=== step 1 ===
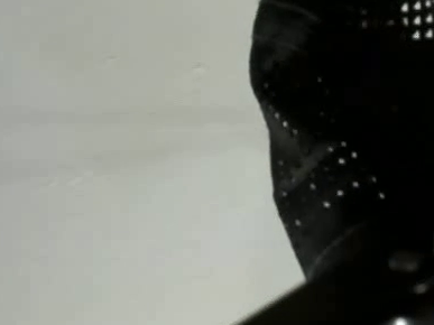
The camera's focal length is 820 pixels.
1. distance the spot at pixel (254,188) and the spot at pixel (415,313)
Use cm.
62.7
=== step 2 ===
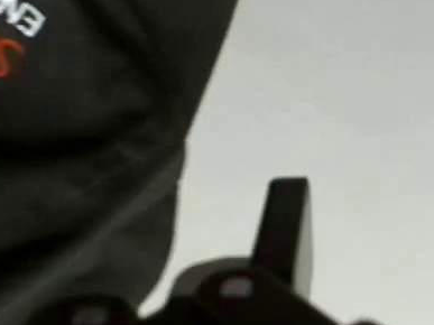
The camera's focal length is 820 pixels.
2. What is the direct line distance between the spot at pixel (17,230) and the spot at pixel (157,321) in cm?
14.1
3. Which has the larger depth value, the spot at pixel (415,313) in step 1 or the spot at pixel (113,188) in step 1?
spot at pixel (113,188) in step 1
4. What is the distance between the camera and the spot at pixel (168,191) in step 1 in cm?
77.6
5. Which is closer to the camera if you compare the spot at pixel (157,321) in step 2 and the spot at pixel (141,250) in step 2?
spot at pixel (157,321) in step 2
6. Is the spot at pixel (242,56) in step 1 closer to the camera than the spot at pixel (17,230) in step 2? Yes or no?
No
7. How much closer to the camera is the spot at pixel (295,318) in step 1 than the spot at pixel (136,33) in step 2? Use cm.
15.5
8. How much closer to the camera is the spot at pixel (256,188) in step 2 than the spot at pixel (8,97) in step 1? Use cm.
12.9
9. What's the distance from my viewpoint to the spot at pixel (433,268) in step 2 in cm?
71.6
